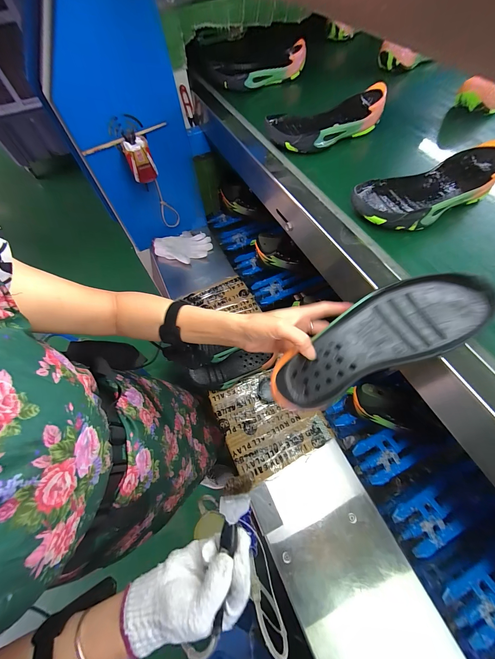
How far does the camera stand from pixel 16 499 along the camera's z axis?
0.588ft

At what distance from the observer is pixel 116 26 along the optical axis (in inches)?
25.51

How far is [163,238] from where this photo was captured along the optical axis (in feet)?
2.940

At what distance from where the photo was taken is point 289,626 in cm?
71.7

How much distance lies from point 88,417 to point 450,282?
1.336 ft

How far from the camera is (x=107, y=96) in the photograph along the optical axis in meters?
0.890

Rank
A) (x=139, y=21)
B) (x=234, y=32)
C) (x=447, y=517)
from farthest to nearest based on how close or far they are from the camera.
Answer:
(x=234, y=32) → (x=139, y=21) → (x=447, y=517)

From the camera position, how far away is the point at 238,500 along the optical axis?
0.276 metres

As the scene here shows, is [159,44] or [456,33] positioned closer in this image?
[456,33]

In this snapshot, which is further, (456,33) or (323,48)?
(323,48)

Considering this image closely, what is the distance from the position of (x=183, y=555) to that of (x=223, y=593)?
0.072 meters

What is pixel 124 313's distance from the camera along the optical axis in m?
0.373

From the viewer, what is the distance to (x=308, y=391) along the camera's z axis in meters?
0.326

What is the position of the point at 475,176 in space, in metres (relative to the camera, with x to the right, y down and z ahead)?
(0.367, -0.245, 0.419)

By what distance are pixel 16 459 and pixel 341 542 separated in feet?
1.936

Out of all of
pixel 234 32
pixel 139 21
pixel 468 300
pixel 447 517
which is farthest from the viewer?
pixel 234 32

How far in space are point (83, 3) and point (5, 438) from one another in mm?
994

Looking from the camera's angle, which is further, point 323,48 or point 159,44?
point 323,48

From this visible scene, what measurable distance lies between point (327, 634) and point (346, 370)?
0.974 meters

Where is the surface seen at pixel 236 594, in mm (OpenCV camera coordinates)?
(-11, 281, 263)

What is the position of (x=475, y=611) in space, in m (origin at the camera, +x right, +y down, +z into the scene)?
(0.428, 0.532, 0.478)

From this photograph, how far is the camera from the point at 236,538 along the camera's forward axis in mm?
277

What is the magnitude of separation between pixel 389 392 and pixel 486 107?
591 millimetres
